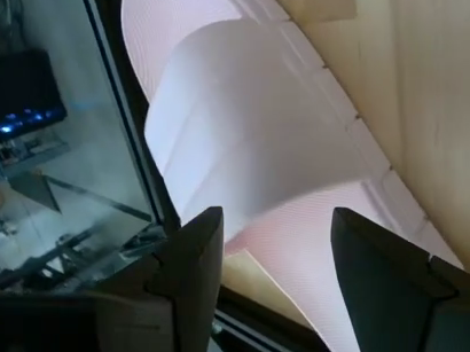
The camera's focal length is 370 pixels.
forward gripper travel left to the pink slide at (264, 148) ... 2.7 cm
